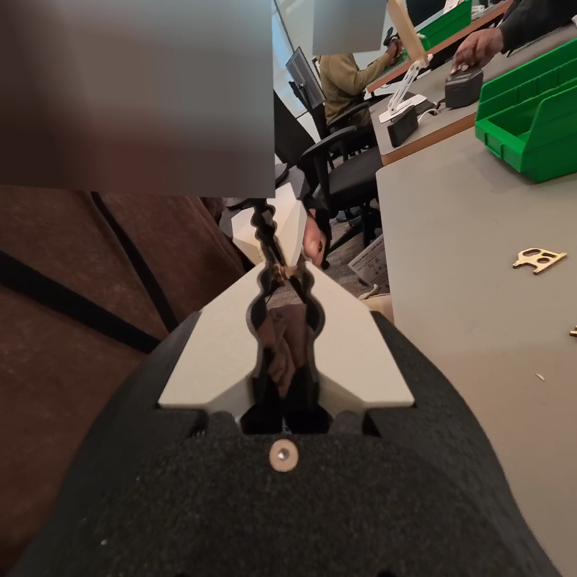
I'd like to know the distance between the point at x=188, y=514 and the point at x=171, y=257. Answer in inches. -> 8.8in.
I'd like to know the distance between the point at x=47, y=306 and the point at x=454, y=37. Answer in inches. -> 79.3in.
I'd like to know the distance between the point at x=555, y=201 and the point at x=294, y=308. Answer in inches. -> 14.3in.
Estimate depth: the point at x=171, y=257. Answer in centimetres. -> 23.3cm.
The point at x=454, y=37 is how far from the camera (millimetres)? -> 1270mm.
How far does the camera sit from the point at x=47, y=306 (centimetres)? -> 14.5cm.
